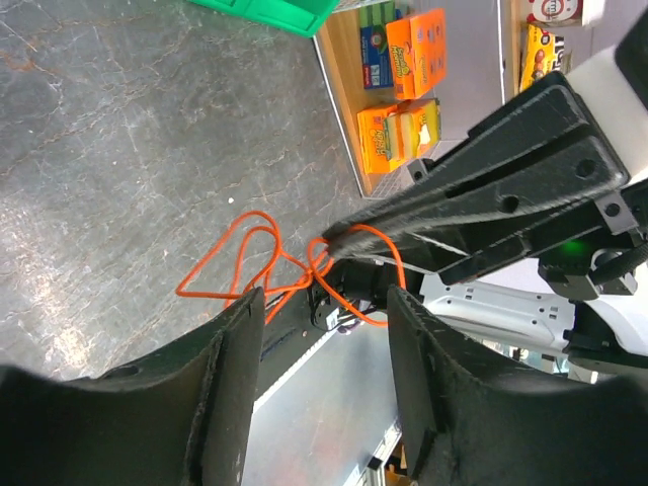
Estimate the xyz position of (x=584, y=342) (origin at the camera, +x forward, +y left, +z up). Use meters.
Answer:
(0.473, -0.306, -0.119)

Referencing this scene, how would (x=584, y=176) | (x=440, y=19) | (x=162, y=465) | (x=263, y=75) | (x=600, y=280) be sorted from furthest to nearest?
1. (x=440, y=19)
2. (x=263, y=75)
3. (x=600, y=280)
4. (x=584, y=176)
5. (x=162, y=465)

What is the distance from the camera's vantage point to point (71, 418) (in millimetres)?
44

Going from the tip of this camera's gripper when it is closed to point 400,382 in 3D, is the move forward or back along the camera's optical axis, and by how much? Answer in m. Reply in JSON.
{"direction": "back", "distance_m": 0.026}

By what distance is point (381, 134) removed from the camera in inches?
25.23

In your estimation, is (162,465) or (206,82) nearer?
(162,465)

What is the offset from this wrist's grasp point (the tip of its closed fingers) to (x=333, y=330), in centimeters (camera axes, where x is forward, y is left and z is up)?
(51.3, -0.8, -12.5)

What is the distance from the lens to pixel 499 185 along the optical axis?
0.577 feet

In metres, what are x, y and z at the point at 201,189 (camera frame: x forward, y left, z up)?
(0.418, 0.135, 0.057)

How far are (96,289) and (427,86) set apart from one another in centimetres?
51.1

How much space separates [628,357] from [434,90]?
51.9 cm

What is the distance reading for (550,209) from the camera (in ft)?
0.595

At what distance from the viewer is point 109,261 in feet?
1.133

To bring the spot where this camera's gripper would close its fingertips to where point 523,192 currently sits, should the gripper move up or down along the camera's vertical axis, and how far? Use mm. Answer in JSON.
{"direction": "up", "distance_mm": 42}

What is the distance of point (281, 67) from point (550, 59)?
12.75 inches

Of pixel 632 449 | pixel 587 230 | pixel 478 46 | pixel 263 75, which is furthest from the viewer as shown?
pixel 478 46

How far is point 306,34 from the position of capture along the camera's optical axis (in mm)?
480

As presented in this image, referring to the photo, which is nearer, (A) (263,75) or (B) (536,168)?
(B) (536,168)

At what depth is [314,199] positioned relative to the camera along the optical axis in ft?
1.927

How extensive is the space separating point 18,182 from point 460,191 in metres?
0.303

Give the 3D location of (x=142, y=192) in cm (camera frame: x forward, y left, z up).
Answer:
(36.3, 17.3, 4.7)

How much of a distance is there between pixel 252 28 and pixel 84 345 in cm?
37.1

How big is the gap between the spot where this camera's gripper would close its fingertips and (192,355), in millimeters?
71

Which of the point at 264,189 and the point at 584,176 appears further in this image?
the point at 264,189

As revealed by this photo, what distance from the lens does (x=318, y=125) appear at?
57.3cm

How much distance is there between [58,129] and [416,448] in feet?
1.096

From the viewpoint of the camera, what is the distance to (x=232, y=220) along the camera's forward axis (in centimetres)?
45.8
